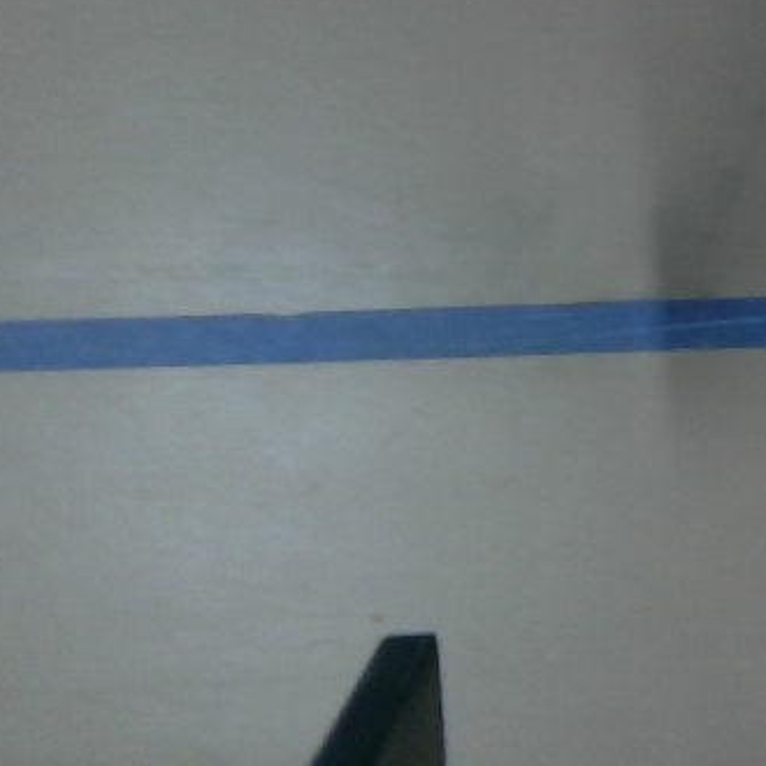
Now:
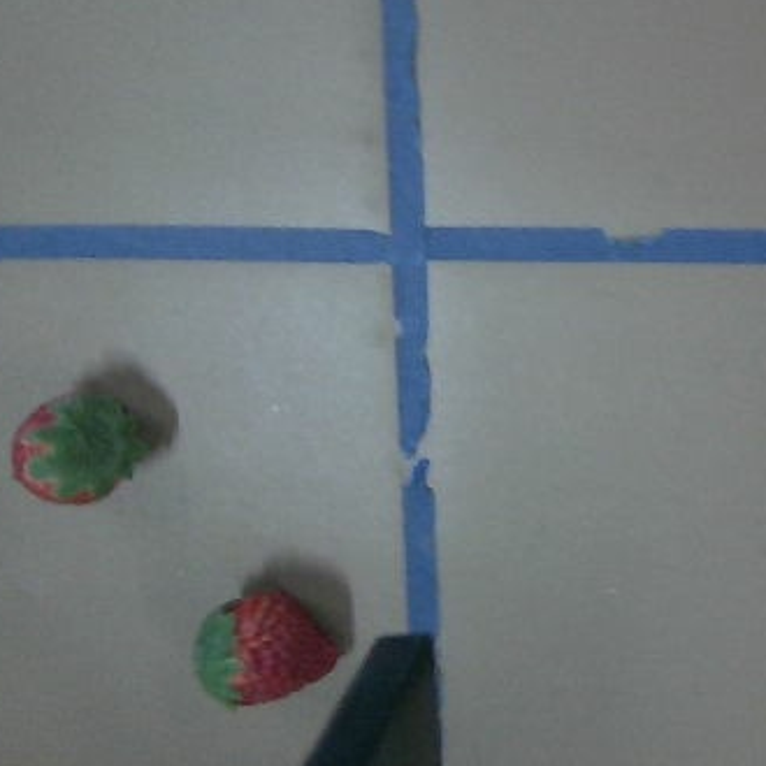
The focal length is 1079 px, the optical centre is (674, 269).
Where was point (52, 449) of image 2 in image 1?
out of view
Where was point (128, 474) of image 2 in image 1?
out of view
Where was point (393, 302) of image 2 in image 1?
out of view
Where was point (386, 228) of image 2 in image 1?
out of view
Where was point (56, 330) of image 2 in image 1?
out of view
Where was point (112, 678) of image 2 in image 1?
out of view
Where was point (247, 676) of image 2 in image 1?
out of view
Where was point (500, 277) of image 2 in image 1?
out of view
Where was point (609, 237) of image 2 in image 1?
out of view
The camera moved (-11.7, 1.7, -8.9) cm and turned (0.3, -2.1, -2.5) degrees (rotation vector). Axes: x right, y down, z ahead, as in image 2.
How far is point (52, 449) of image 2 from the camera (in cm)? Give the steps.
Match in image 1: out of view, so can't triangulate
Estimated depth ≈ 28.5 cm
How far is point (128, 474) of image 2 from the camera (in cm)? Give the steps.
Match in image 1: out of view, so can't triangulate
Estimated depth ≈ 30.4 cm
